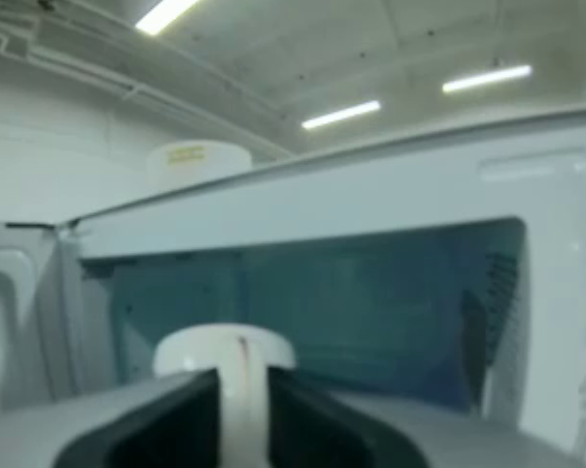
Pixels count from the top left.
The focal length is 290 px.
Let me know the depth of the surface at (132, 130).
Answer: 10.0 feet.
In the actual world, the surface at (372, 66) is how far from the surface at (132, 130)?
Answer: 12.2 feet.
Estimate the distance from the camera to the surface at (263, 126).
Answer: 17.2 feet.
